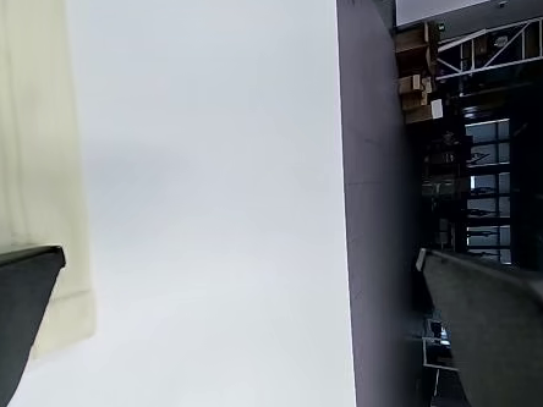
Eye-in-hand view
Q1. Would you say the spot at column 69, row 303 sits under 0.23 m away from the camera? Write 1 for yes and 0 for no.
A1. 1

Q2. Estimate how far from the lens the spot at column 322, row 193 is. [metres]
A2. Approx. 0.316 m.

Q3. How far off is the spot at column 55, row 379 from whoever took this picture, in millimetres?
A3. Approx. 96 mm.

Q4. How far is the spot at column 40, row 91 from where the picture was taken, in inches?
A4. Approx. 4.0 in.

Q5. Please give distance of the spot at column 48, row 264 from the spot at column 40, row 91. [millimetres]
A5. Approx. 50 mm.

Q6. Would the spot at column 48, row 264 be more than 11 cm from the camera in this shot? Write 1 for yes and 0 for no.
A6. 0

